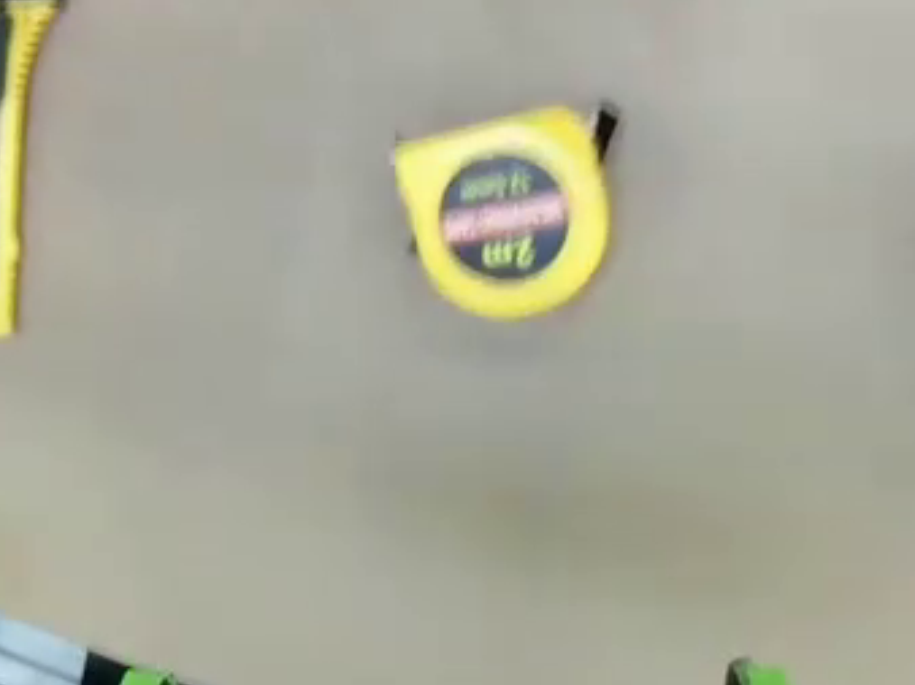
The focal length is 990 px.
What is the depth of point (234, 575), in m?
0.325
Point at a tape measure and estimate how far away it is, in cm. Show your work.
Pixel: (502, 196)
Endpoints: (500, 119), (545, 308)
Size in the image = √((545 − 500)² + (308 − 119)²) = 194 px
Physical size ≈ 5.1 cm
Depth = focal length × physical size / size in the image = 990 × 5.1 / 194 = 26.0 cm
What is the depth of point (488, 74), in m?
0.260
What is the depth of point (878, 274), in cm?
23.8
